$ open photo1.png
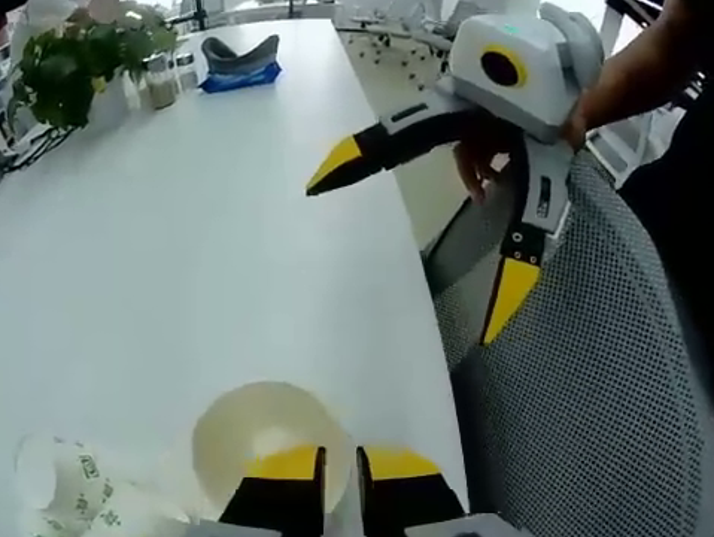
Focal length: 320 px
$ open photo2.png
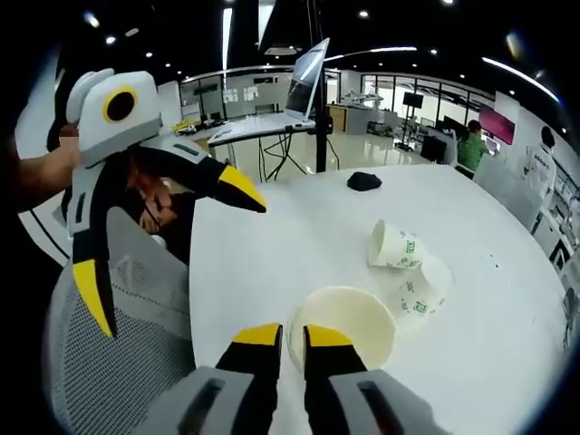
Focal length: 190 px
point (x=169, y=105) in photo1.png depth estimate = 53 centimeters
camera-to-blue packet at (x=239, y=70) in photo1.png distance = 54 centimeters
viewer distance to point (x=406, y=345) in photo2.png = 18 centimeters
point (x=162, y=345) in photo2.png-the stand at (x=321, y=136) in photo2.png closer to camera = point (x=162, y=345) in photo2.png
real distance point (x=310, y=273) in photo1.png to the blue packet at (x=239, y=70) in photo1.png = 53 centimeters
